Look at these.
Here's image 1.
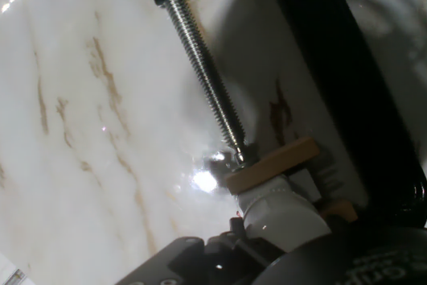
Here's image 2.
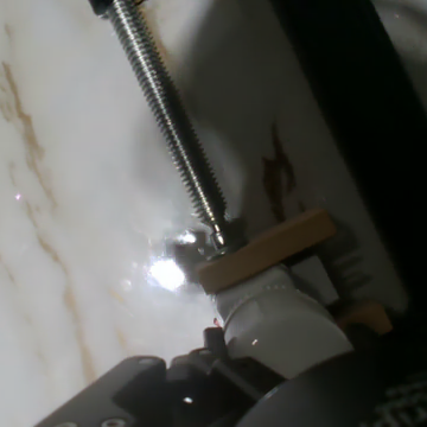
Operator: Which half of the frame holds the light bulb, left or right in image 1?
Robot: Right
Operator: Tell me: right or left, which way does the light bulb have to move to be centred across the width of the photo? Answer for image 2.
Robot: Left
